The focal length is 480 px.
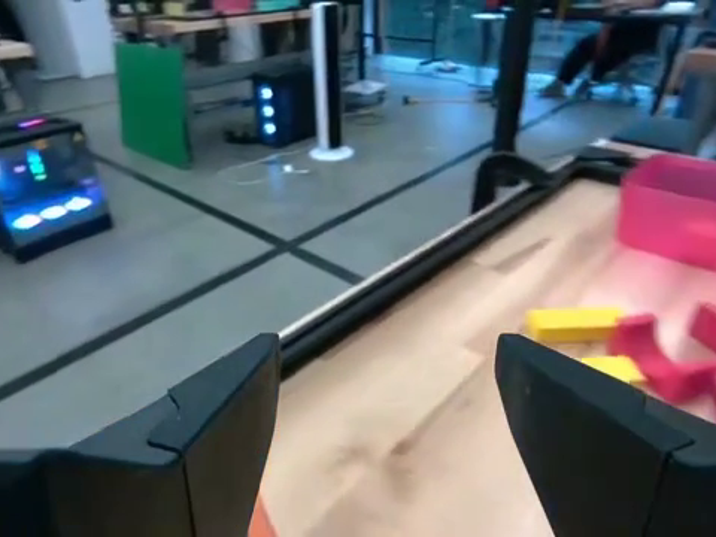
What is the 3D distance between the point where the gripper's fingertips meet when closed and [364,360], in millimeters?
259

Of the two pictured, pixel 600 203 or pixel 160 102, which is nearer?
pixel 600 203

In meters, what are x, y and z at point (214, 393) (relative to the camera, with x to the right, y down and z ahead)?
(-0.022, 0.019, 0.073)

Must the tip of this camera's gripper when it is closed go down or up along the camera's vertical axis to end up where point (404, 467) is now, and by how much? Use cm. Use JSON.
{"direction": "down", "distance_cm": 9.7}

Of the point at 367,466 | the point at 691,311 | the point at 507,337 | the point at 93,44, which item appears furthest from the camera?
the point at 93,44

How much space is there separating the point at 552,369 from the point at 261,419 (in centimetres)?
5.3

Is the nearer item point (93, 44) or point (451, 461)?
point (451, 461)

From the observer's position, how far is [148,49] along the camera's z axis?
292.6cm

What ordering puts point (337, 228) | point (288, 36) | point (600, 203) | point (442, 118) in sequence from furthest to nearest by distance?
point (442, 118) → point (288, 36) → point (337, 228) → point (600, 203)

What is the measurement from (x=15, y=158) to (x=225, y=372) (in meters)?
2.469

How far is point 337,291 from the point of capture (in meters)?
1.940

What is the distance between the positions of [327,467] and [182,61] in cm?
304.3

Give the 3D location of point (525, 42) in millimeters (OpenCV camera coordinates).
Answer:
(893, -1206, 2591)

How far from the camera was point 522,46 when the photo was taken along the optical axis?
2.595 metres

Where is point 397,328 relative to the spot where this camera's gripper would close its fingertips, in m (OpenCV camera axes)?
(0.024, 0.029, 0.286)

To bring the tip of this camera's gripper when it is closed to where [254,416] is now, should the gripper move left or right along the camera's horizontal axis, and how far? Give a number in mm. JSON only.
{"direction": "left", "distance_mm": 26}

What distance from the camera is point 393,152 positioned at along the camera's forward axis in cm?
333.7

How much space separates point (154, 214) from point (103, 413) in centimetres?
141.4

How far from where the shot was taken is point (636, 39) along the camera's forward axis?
3856 millimetres

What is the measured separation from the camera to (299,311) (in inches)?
72.35

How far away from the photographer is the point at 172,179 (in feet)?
9.760

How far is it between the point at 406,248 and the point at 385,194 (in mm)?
617

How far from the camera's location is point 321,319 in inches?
15.01

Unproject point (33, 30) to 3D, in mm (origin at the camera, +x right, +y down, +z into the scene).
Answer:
(-2962, -2171, 4314)

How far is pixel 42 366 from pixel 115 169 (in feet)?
6.385

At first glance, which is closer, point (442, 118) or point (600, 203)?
point (600, 203)

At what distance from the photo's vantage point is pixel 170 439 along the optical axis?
0.195 ft
